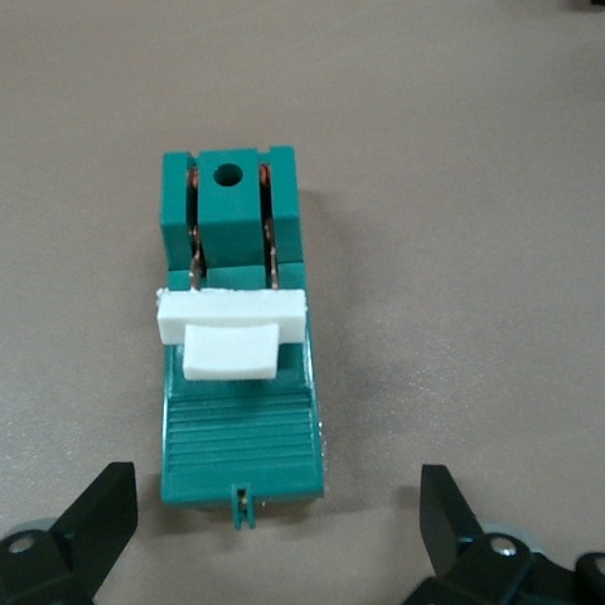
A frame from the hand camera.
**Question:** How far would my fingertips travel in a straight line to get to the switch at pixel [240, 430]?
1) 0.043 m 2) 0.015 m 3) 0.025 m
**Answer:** 1

